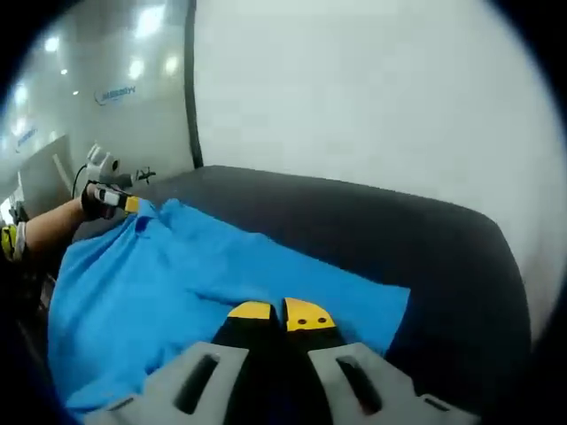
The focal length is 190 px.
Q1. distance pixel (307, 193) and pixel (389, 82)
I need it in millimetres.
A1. 313 mm

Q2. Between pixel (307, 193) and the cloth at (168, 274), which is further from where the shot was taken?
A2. Pixel (307, 193)

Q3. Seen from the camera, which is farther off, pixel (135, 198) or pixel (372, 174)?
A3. Pixel (372, 174)

